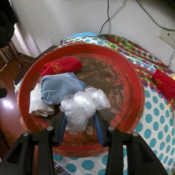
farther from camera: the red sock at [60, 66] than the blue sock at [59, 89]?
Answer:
Yes
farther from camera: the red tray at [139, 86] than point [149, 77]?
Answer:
No
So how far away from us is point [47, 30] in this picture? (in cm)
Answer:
55.5 cm
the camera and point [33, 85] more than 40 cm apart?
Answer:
No
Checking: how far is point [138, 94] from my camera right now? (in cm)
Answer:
16.5 cm
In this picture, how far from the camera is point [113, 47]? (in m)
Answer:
0.316 m
